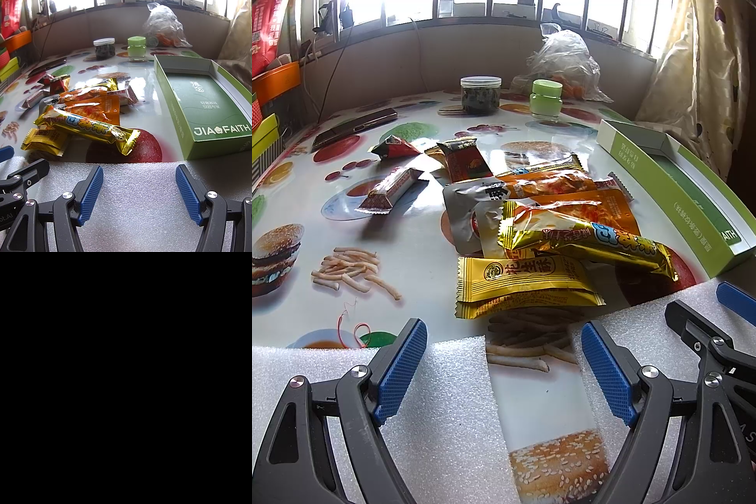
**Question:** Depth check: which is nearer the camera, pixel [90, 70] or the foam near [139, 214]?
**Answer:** The foam near [139, 214].

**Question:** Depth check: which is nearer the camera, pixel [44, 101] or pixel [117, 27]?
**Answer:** Pixel [44, 101].

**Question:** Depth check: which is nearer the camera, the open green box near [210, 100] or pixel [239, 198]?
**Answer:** Pixel [239, 198].

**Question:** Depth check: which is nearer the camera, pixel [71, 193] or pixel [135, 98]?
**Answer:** Pixel [71, 193].

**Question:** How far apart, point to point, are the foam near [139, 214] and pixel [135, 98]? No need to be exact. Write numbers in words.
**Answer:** Fifteen centimetres.

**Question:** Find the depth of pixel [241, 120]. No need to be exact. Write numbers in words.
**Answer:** Sixteen centimetres.

